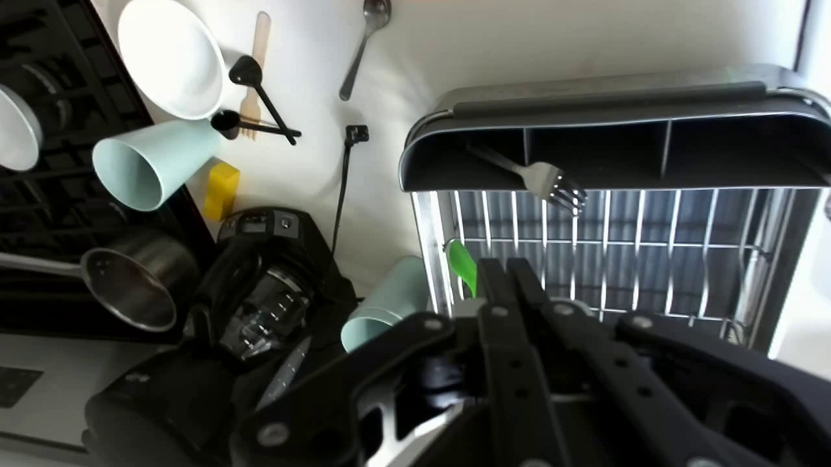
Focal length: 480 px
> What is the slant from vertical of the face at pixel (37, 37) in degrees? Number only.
88
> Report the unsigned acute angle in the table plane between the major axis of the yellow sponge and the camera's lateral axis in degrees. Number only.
66
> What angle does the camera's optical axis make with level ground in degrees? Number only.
52
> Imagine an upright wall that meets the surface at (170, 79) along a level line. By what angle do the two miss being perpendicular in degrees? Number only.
27
